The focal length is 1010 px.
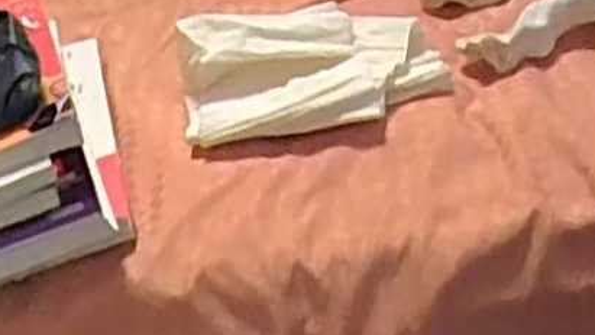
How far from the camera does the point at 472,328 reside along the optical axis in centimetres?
54.1

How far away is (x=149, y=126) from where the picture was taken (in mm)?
640

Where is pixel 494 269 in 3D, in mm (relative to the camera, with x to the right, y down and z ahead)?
(105, 54, 532)

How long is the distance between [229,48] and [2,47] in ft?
0.44

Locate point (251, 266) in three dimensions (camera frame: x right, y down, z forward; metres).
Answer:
(-0.025, 0.053, 0.546)

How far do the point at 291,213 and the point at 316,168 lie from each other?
1.28 inches

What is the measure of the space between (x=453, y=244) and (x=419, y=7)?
0.29 metres

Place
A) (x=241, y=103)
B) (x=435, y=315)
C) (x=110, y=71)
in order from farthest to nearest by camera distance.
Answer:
(x=110, y=71)
(x=241, y=103)
(x=435, y=315)

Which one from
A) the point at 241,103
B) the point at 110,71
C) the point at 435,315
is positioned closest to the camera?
the point at 435,315

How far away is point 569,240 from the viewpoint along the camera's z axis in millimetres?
531

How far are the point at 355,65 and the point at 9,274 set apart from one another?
0.23m

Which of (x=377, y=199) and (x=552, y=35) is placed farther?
(x=552, y=35)

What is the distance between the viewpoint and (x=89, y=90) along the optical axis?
0.66m

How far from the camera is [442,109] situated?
0.60m

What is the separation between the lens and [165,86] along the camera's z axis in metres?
0.68

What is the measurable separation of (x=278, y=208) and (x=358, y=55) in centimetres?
12.0

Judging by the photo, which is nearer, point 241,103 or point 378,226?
point 378,226

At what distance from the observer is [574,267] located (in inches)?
20.95

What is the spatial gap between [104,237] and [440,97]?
0.22m

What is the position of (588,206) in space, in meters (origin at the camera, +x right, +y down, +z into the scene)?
(0.157, 0.021, 0.535)

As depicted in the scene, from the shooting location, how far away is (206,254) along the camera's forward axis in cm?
55.1

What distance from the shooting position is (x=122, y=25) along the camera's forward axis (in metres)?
0.79

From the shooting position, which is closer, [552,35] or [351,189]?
[351,189]
